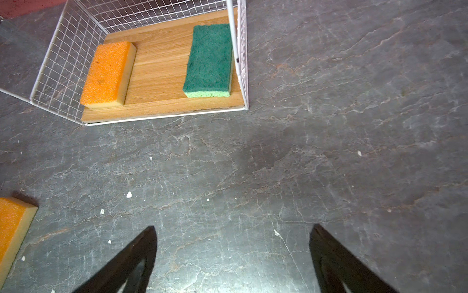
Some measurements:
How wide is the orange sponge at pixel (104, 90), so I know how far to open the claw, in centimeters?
About 7.4 cm.
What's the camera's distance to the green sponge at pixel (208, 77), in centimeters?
About 23.9 cm.
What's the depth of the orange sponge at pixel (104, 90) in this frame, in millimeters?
About 273 mm.
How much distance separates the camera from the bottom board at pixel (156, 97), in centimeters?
About 27.5 cm.
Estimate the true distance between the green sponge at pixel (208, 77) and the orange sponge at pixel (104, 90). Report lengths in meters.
About 0.180 m.
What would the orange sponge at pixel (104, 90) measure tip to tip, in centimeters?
About 11.9 cm.
